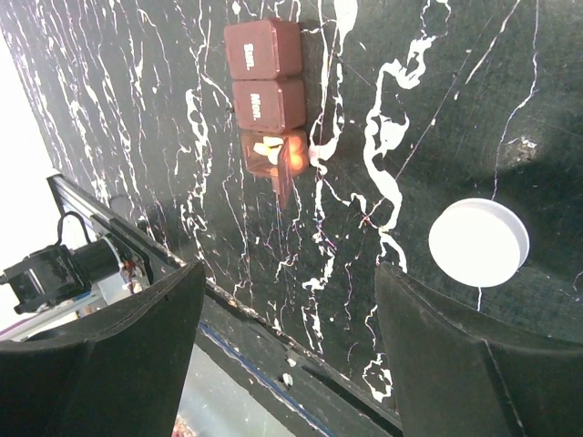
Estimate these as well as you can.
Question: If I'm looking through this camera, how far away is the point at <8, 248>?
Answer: 73.3 centimetres

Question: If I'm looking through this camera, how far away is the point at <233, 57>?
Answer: 19.8 centimetres

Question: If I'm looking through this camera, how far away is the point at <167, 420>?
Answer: 10.5 centimetres

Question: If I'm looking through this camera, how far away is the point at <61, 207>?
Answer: 78.6 centimetres

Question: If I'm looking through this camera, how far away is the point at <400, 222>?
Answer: 19.3 centimetres

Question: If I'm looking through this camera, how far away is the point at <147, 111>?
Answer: 34.3 centimetres

